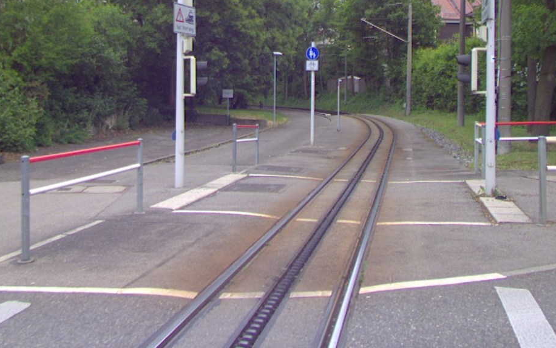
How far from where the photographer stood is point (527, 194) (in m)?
9.16

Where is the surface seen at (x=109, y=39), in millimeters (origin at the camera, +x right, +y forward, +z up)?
(-6434, 22153, 4884)

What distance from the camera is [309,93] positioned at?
79.7 m

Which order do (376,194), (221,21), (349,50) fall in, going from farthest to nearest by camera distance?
(349,50) → (221,21) → (376,194)

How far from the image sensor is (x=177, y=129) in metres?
27.6

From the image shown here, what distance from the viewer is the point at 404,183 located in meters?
11.1

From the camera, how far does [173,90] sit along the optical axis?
3448 centimetres

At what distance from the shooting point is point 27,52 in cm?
1704

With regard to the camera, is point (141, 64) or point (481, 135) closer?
point (481, 135)

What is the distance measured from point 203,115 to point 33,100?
15.5 meters

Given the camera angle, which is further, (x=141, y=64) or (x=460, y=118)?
(x=460, y=118)

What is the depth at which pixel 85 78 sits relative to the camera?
22.9 meters

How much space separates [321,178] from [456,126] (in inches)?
704

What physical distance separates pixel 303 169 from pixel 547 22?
389 inches

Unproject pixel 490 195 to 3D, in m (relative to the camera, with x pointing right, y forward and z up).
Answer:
(2.98, 9.00, -0.27)

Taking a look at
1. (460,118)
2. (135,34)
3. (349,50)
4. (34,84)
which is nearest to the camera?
(34,84)

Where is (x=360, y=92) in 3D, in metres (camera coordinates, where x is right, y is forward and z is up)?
(8.58, 64.29, 8.34)

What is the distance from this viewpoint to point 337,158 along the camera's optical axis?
15.6 m

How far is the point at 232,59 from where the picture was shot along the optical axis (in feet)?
95.6

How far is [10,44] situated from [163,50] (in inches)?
447

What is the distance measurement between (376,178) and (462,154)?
18.7 feet

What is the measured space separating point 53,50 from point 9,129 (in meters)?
3.34

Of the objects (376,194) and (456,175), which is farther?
(456,175)
